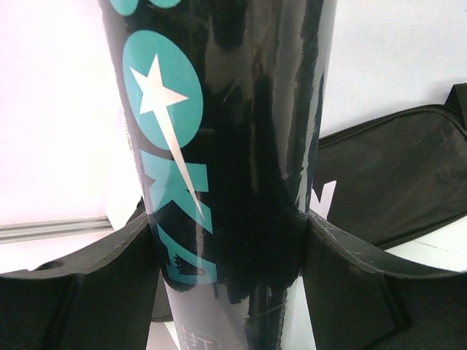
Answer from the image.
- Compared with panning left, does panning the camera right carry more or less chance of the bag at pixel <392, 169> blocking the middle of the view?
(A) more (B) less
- A
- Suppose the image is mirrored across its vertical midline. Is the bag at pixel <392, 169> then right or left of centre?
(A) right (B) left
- B
